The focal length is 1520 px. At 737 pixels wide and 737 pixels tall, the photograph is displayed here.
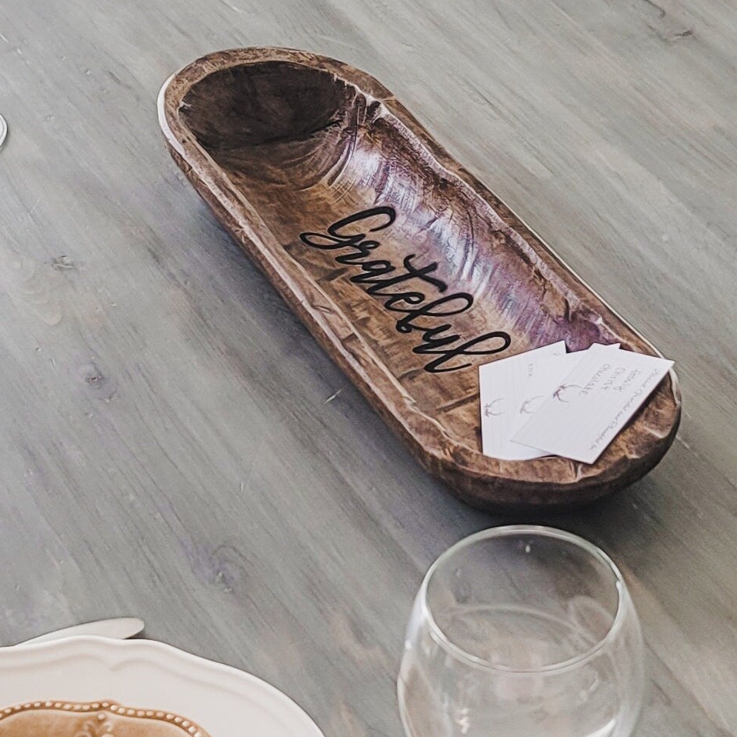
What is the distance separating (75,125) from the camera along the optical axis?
1099 millimetres

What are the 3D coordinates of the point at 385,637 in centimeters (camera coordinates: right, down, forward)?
(1, 13, 75)

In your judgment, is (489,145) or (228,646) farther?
(489,145)

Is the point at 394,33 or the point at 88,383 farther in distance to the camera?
the point at 394,33

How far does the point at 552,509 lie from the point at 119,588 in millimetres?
225

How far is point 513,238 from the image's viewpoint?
90 cm

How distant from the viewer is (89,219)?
102 centimetres

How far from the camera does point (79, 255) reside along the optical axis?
0.99 m

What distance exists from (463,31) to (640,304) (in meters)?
0.34

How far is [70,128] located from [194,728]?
1.85ft

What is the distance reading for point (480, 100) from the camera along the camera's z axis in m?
1.10

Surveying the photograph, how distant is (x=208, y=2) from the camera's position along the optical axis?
121cm

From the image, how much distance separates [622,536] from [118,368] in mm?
319

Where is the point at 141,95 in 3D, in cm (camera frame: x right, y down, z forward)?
(-17, -20, 112)

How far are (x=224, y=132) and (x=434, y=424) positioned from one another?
1.09 ft

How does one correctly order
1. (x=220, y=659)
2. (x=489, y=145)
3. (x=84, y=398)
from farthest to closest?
(x=489, y=145) → (x=84, y=398) → (x=220, y=659)

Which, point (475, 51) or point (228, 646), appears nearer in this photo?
point (228, 646)

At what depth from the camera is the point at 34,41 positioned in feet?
3.86

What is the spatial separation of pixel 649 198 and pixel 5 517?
466mm

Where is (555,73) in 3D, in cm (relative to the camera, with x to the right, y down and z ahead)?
(14, -22, 113)

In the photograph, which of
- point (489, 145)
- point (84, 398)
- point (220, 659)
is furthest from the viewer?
point (489, 145)

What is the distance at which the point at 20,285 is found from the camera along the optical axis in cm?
97

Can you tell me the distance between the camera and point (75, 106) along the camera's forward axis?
1.11 meters
